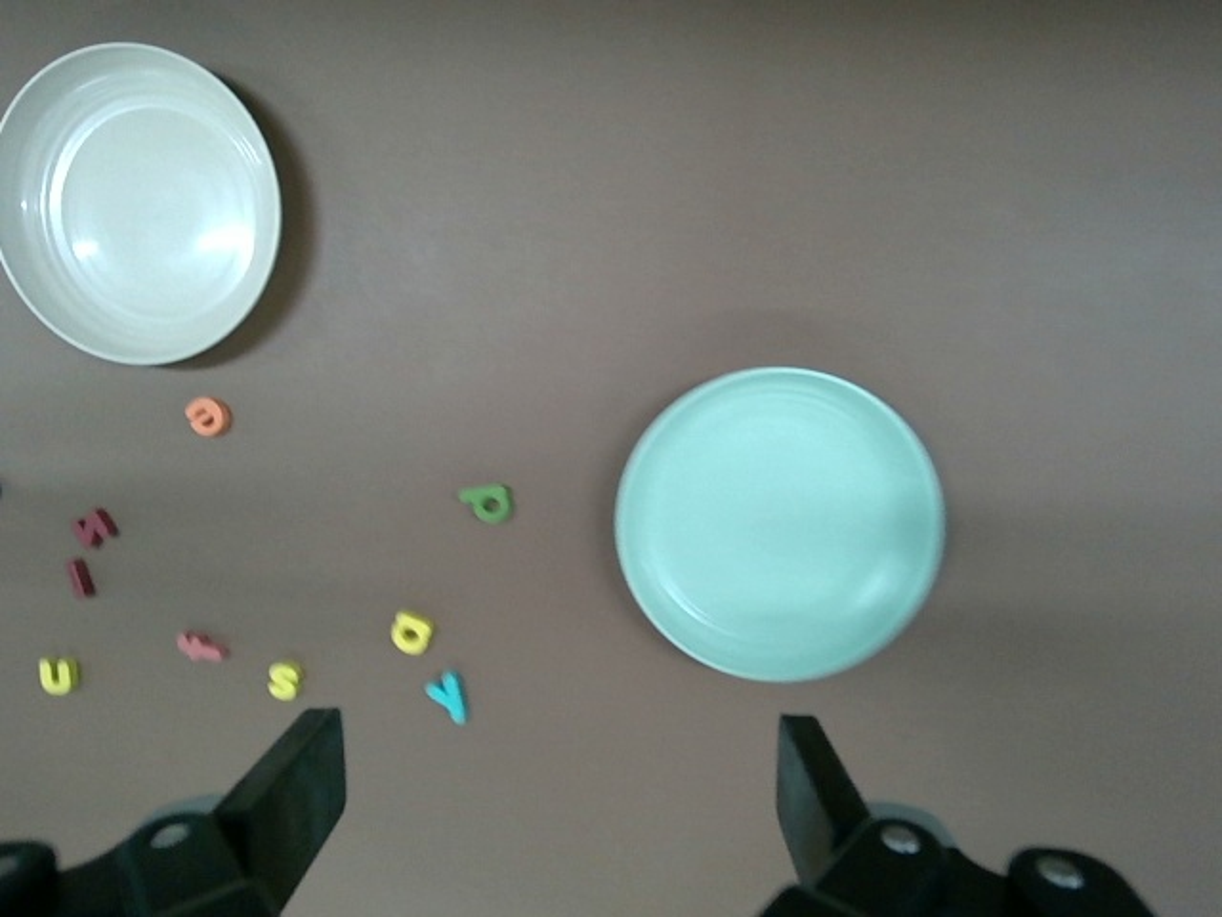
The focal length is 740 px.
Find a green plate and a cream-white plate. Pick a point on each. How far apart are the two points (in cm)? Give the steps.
Green plate: at (778, 524), depth ≈ 48.2 cm
Cream-white plate: at (138, 199), depth ≈ 49.4 cm
Offset across the image ≈ 48.0 cm
Depth offset = 49.4 − 48.2 = 1.2 cm
Total distance = √(offset across the image² + depth offset²) = √(48.0² + 1.2²) = 48.0 cm
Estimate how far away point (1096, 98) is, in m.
0.436
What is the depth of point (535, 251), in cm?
47.8
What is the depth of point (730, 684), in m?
0.502
